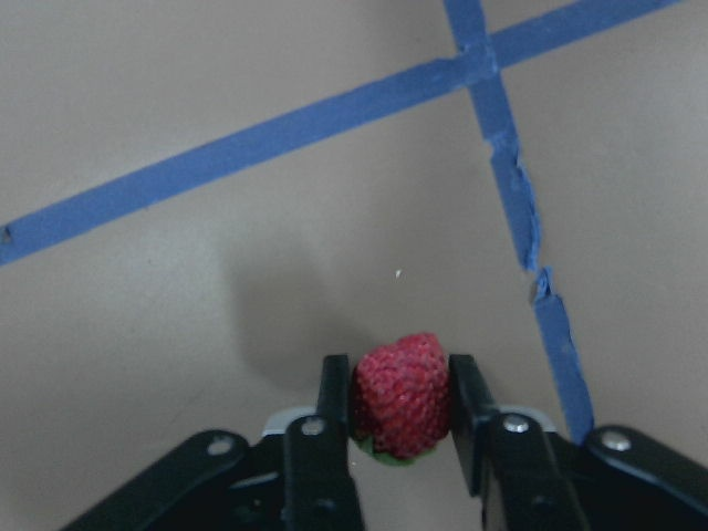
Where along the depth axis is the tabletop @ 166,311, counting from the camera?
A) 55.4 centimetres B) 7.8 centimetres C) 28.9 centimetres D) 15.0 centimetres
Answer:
D
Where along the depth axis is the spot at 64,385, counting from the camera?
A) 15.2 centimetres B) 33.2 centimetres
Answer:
A
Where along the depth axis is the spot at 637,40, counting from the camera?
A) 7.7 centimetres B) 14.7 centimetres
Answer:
B
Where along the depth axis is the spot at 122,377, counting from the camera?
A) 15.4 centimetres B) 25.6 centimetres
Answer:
A
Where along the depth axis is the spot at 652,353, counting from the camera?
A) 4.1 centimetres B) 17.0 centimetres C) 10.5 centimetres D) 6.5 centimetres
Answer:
B
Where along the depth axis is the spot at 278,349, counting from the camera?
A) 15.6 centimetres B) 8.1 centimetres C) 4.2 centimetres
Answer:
A
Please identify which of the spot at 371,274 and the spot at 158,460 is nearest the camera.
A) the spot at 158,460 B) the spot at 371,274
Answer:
A
